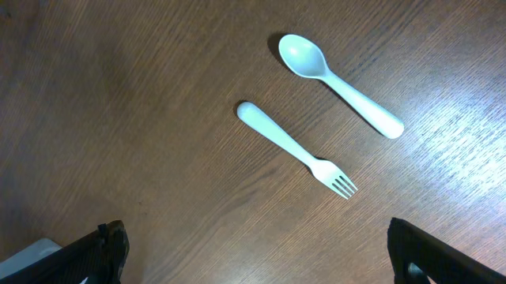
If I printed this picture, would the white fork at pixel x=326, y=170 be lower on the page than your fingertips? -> No.
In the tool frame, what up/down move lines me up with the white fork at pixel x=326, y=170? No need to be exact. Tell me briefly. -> It's 8 cm down.
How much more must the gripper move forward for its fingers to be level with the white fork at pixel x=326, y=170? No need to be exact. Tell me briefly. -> Looks like 18 cm.
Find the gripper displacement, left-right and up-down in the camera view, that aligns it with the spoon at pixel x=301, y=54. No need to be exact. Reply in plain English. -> 5 cm right and 4 cm up in the end effector's frame.
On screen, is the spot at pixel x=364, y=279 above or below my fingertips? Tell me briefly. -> In the picture, the spot at pixel x=364, y=279 is below the fingertips.
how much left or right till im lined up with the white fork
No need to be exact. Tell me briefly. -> 8 cm right, more or less.
